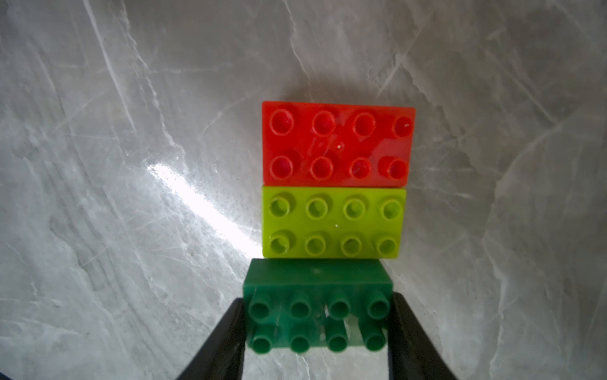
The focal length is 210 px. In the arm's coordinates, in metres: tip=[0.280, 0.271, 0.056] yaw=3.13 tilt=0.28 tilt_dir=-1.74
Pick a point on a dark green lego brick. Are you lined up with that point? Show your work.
Dark green lego brick: pixel (313, 302)
Where the gripper would land: (303, 310)
Offset right in the picture ≈ 0.004 m
Offset up in the picture ≈ 0.007 m
Picture right, in the arm's axes = (cos(yaw), sin(yaw)) = (cos(3.13), sin(3.13)) = (-1.000, 0.012)
Picture up, in the arm's axes = (-sin(yaw), cos(yaw)) = (-0.012, -1.000)
Move = offset right · picture right + offset up · picture up = 0.004 · (-1.000, 0.012) + 0.007 · (-0.012, -1.000) = (-0.004, -0.007) m
New position = tip + move = (0.280, 0.271) + (-0.004, -0.007) = (0.276, 0.264) m
Distance to move = √((-0.004)² + (-0.007)²) = 0.008 m
Lined up (within 0.02 m)? 0.008 < 0.02, so yes
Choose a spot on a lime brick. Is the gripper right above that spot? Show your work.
Lime brick: pixel (319, 222)
Where the gripper would land: (303, 310)
Offset right in the picture ≈ 0.008 m
Offset up in the picture ≈ 0.036 m
Picture right, in the arm's axes = (cos(yaw), sin(yaw)) = (cos(3.13), sin(3.13)) = (-1.000, 0.012)
Picture up, in the arm's axes = (-sin(yaw), cos(yaw)) = (-0.012, -1.000)
Move = offset right · picture right + offset up · picture up = 0.008 · (-1.000, 0.012) + 0.036 · (-0.012, -1.000) = (-0.008, -0.036) m
New position = tip + move = (0.280, 0.271) + (-0.008, -0.036) = (0.272, 0.235) m
Distance to move = √((-0.008)² + (-0.036)²) = 0.037 m
Lined up (within 0.02 m)? 0.037 ≥ 0.02, so no
